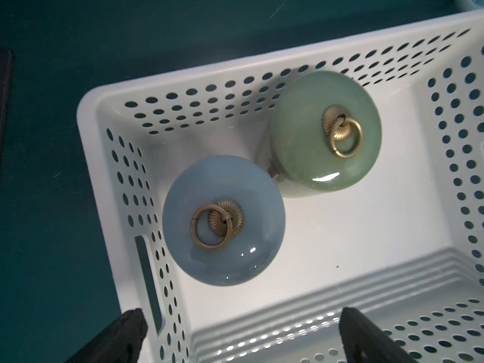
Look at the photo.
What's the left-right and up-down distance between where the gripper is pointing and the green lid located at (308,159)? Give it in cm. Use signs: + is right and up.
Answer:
[+4.2, +4.8]
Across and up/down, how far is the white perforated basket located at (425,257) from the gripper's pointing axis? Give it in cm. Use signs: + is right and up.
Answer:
[+20.8, -7.5]
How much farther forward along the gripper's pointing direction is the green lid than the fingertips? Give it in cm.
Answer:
6.4
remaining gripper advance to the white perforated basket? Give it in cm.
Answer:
11.5
